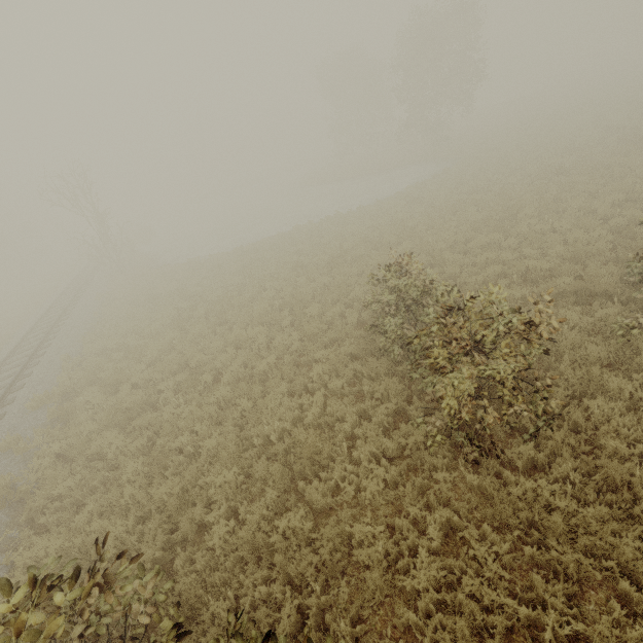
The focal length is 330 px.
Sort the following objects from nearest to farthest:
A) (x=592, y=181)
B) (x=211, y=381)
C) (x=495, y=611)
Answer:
(x=495, y=611) < (x=211, y=381) < (x=592, y=181)

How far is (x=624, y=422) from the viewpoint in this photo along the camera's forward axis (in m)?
5.23

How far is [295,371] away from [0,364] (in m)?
15.3

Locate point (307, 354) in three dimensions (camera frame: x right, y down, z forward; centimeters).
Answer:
(-44, 100, 1000)

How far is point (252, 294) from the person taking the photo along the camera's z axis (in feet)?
48.3

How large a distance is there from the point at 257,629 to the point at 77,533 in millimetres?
4372

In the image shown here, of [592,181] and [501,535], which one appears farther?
[592,181]

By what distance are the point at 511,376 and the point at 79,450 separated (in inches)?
388

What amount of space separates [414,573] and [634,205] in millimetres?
13583

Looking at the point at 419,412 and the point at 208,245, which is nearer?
the point at 419,412

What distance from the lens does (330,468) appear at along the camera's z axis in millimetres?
6301

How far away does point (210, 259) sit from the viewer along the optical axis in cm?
2252

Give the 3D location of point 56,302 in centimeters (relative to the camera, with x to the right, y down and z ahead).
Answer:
(-1900, -133, 2359)

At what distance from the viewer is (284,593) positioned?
479cm

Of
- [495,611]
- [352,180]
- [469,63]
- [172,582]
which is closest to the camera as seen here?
[495,611]

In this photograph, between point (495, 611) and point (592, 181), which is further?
point (592, 181)

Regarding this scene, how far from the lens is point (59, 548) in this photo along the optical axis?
20.1 feet

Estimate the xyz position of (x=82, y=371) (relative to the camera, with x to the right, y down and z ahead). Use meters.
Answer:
(-8.86, 1.87, 12.24)

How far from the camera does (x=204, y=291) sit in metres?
17.3
